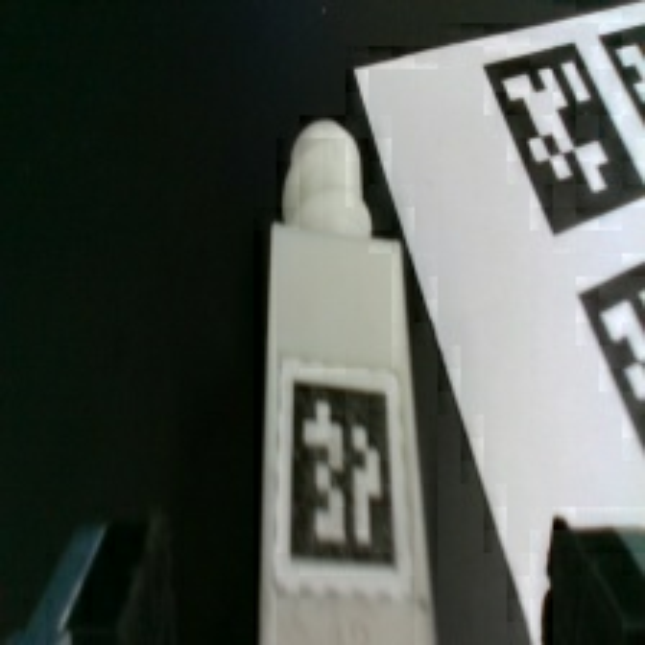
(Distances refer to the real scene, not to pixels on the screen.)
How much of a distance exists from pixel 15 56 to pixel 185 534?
0.107 metres

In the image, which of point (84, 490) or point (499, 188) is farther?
point (499, 188)

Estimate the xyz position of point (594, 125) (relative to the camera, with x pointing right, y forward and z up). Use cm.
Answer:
(10.4, 17.7, 4.2)

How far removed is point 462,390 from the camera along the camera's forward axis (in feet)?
0.427

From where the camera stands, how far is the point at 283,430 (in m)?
0.086

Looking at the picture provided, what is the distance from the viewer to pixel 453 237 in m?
0.148

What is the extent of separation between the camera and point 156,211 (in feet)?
0.441

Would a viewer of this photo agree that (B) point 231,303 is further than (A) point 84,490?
Yes

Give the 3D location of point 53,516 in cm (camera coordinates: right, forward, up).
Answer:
(-6.3, 10.4, -2.6)

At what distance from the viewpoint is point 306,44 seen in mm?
166

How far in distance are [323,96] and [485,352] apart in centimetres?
7.3

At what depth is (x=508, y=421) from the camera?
0.129 meters

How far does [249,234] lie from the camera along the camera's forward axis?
13.7 centimetres

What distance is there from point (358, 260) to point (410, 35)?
97mm

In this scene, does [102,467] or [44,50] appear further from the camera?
[44,50]

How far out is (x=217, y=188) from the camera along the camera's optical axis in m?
0.140

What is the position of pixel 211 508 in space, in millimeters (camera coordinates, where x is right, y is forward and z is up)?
(-28, 110, -26)

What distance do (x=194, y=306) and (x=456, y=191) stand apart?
88mm

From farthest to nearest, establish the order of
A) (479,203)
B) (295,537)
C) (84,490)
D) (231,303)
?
(479,203) → (231,303) → (84,490) → (295,537)

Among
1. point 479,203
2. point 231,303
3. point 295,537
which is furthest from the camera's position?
point 479,203

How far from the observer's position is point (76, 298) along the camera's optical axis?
122 mm

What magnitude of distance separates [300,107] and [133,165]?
0.055 meters

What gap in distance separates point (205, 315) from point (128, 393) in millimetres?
23
